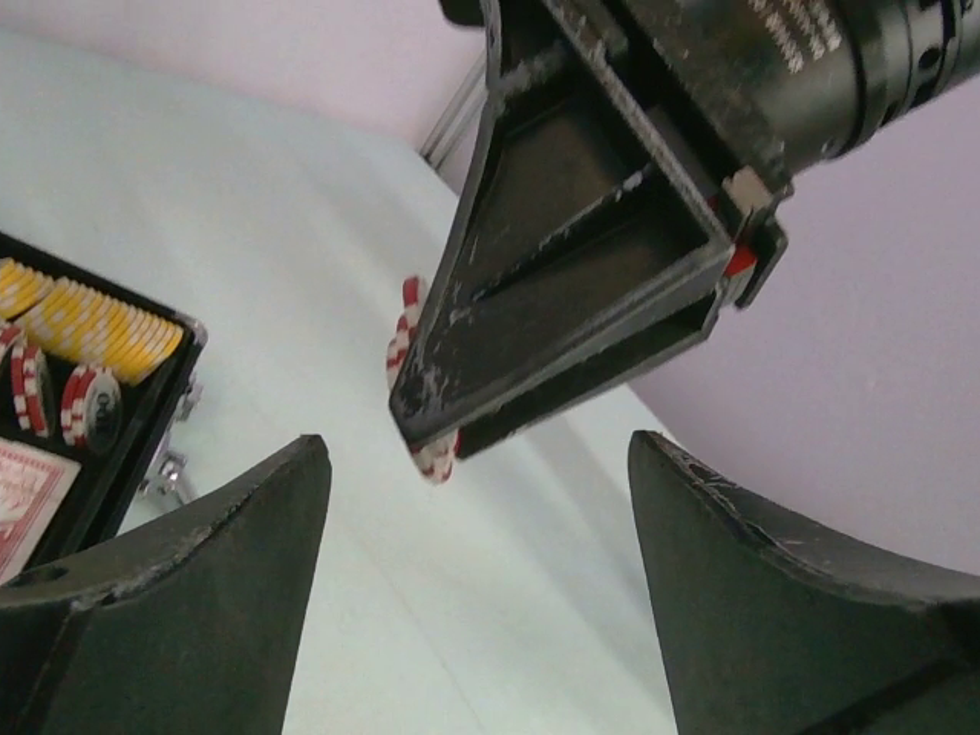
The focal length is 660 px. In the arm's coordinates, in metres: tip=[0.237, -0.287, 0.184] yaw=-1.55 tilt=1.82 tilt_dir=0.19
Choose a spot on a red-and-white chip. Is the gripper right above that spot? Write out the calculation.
Red-and-white chip: at (31, 371)
Going straight down, the gripper lands at: (473, 447)
Offset right in the image ≈ -0.118 m
Offset up in the image ≈ 0.097 m
Image right, in the arm's axes = (cos(yaw), sin(yaw)) = (cos(-1.55), sin(-1.55)) = (0.021, -1.000)
Image up, in the arm's axes = (-sin(yaw), cos(yaw)) = (1.000, 0.021)
Move = offset right * image right + offset up * image up = -0.118 * (0.021, -1.000) + 0.097 * (1.000, 0.021) = (0.095, 0.120) m
Target = tip + move = (0.237, -0.287) + (0.095, 0.120) = (0.332, -0.167) m
Distance to move = sqrt(0.095^2 + 0.120^2) = 0.153 m
Lined up (within 0.02 m)? 0.153 >= 0.02, so no
